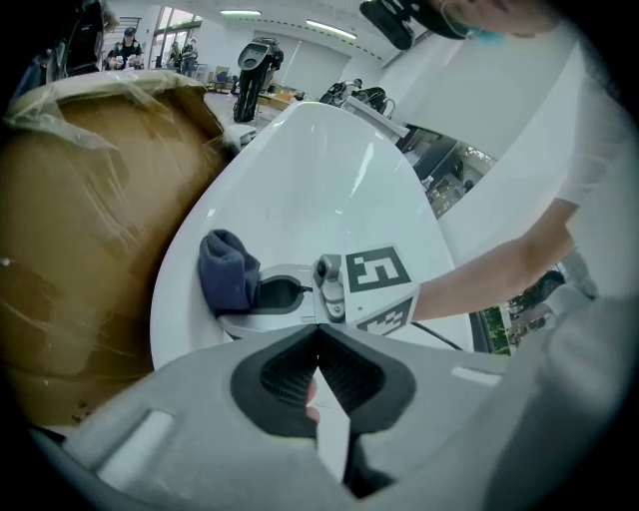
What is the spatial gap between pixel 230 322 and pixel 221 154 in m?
0.270

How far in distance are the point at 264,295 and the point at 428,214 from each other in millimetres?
638

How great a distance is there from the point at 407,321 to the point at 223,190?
0.265 meters

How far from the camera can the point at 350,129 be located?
73.3 centimetres

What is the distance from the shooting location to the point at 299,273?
18.1cm

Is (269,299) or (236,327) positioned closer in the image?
(236,327)

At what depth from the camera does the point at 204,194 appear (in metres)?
0.152

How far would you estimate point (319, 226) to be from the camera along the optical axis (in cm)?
83.8

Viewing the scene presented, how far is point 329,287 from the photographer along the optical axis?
0.149m

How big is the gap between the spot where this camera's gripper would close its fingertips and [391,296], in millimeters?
52

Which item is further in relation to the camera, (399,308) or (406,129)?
(406,129)

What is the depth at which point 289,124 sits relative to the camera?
0.402 meters

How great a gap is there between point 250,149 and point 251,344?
30.1 cm

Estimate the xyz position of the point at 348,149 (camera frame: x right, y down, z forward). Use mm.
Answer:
(176, -609, 775)

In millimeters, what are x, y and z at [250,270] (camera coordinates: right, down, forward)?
(-72, 19, 148)

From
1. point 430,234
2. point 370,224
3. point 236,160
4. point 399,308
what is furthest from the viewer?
point 370,224

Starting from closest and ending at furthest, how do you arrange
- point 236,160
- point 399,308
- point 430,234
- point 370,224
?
point 399,308 → point 236,160 → point 430,234 → point 370,224

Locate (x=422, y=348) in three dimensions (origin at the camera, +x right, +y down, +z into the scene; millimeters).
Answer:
(54, 50, 61)

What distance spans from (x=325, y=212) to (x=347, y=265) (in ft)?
2.614

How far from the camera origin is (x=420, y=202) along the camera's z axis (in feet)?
1.850

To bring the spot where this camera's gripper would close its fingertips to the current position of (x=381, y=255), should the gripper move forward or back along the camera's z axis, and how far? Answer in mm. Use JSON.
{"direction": "forward", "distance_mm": 36}

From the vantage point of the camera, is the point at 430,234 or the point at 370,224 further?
the point at 370,224

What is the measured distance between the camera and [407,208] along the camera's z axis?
0.610 meters

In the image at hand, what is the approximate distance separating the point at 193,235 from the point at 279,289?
0.367ft

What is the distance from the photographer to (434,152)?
886mm

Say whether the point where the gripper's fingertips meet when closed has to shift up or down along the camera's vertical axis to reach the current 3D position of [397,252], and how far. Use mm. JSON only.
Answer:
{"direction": "up", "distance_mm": 54}

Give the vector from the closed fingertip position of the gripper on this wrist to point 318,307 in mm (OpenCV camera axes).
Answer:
(-9, 2, 36)
